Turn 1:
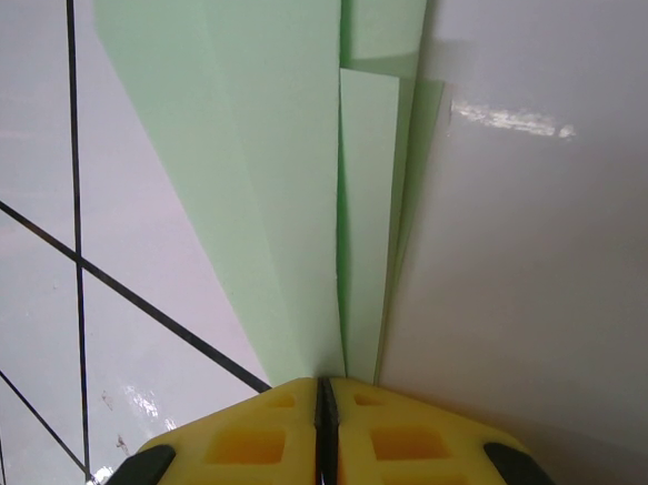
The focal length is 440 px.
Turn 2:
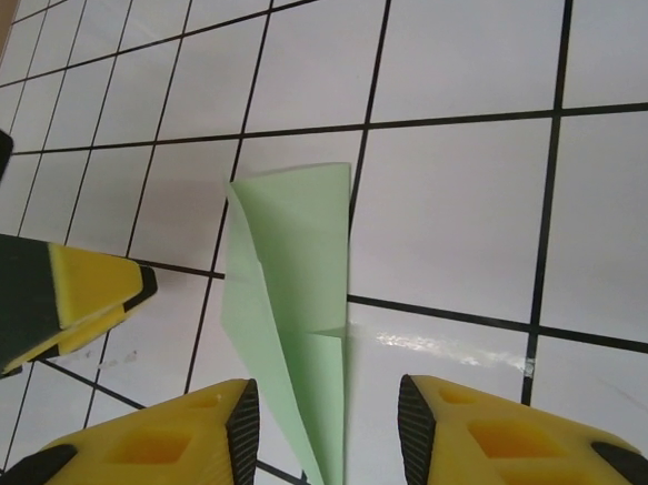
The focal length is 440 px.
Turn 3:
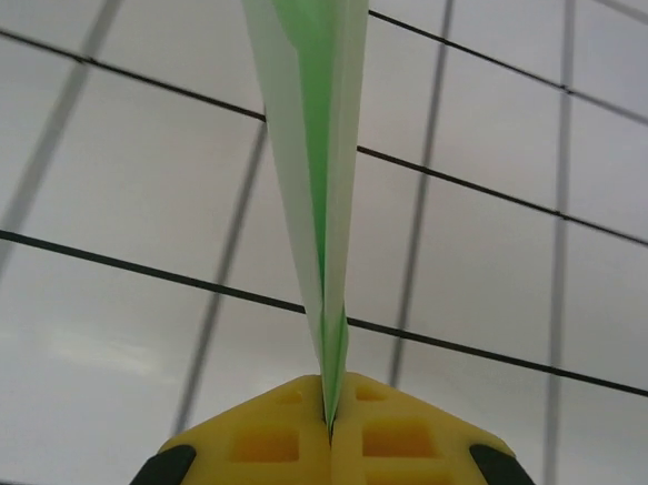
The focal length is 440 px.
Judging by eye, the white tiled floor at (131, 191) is 220 mm from the camera.
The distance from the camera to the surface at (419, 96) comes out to 281 mm.
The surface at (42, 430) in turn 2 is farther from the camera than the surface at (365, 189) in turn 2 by 114 mm.
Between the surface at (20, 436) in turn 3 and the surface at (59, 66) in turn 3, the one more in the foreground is the surface at (20, 436) in turn 3.
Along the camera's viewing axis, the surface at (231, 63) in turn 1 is 86 mm out.
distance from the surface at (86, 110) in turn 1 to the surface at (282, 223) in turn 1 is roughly 80 mm
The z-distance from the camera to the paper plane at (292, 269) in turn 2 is 262 mm.
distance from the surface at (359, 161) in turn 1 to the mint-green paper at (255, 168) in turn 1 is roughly 25 mm
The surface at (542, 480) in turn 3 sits 240 mm from the camera.
